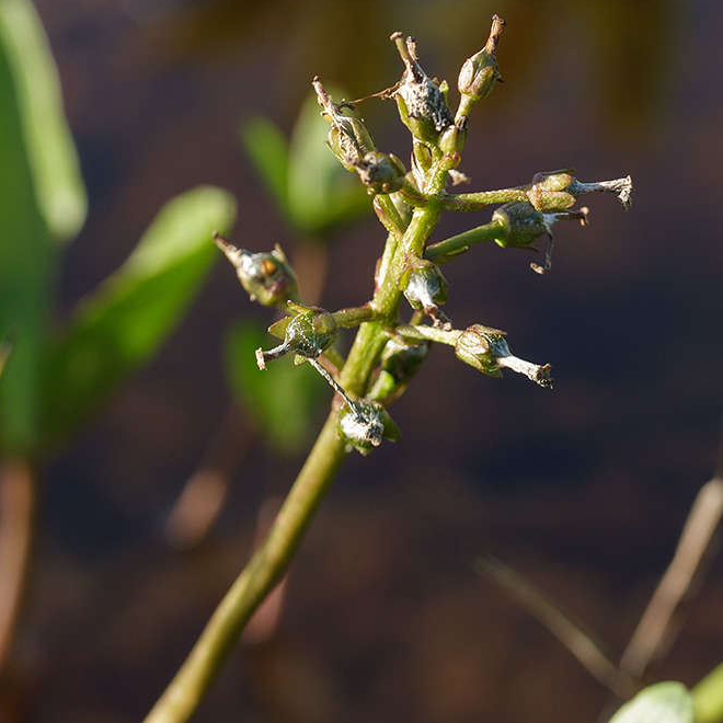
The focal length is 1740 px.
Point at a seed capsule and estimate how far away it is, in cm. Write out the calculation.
Pixel: (420, 96)
Edge pixels: (398, 31), (436, 142)
Apparent size = √((436 − 398)² + (142 − 31)²) = 117 px
Real size ≈ 1.3 cm
Distance from the camera = focal length × real size / apparent size = 1740 × 1.3 / 117 = 19.3 cm
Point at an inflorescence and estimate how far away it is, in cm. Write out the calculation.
Pixel: (413, 247)
Edge pixels: (341, 435), (500, 19)
Apparent size = √((500 − 341)² + (435 − 19)²) = 445 px
Real size ≈ 5.0 cm
Distance from the camera = focal length × real size / apparent size = 1740 × 5.0 / 445 = 19.6 cm
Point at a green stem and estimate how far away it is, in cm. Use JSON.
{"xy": [484, 198], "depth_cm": 19.1}
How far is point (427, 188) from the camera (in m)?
0.192
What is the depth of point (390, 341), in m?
0.207
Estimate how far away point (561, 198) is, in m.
0.190
